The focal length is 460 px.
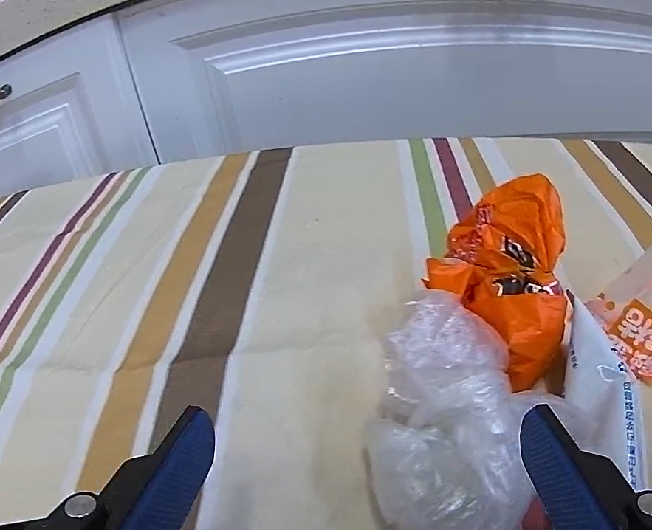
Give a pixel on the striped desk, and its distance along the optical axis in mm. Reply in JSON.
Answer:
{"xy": [88, 349], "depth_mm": 225}

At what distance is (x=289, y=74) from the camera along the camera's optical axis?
1.432 ft

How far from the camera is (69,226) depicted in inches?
13.47

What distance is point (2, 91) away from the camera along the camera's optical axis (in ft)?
1.24

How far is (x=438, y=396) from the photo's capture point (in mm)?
133

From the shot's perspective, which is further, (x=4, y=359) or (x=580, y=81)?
(x=580, y=81)

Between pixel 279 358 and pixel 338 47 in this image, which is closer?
pixel 279 358

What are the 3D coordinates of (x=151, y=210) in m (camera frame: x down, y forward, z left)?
(-0.043, 0.335, 0.136)

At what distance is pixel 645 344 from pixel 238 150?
1.422ft

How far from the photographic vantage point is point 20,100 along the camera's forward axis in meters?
0.40

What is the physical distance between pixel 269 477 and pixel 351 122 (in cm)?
39.5

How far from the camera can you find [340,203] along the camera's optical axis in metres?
0.30

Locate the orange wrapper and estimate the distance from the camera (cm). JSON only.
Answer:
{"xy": [505, 283], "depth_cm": 16.7}

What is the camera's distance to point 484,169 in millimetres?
310

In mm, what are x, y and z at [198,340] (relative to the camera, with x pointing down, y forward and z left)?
(37, 218, 64)

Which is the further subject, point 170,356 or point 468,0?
point 468,0

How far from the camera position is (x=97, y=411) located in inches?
7.51

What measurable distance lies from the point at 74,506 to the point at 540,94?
543 millimetres

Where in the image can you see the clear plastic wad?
(446, 445)

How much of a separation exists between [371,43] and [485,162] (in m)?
0.19
